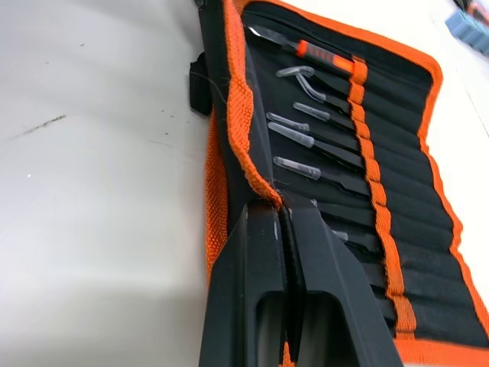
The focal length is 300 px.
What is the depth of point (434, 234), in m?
0.163
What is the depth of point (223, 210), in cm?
11.7
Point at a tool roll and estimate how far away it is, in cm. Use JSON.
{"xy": [323, 102], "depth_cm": 18.0}
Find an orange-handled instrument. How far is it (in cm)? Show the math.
Location: (306, 50)
Edges: (249, 26), (352, 70)
Apparent size = √((352 - 249)² + (70 - 26)²) = 112 px
Actual size ≈ 7.3 cm
Depth = focal length × actual size / apparent size = 300 × 7.3 / 112 = 19.6 cm
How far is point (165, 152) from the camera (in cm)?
12.6
